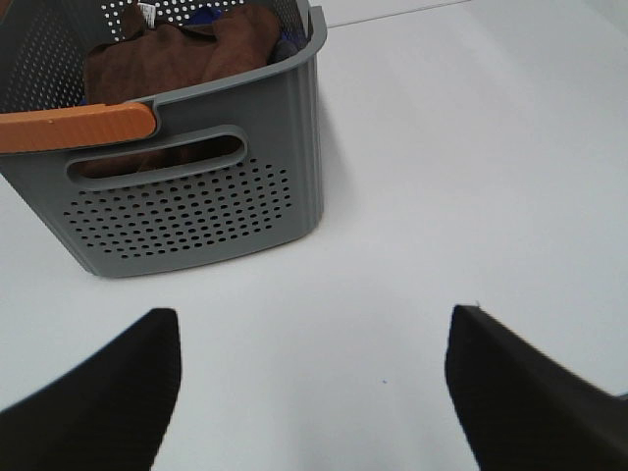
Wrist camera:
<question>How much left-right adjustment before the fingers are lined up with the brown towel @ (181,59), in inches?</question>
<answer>left by 5 in</answer>
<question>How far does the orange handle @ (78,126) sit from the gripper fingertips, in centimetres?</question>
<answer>24 cm</answer>
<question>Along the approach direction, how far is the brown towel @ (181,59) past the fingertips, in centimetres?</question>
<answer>38 cm</answer>
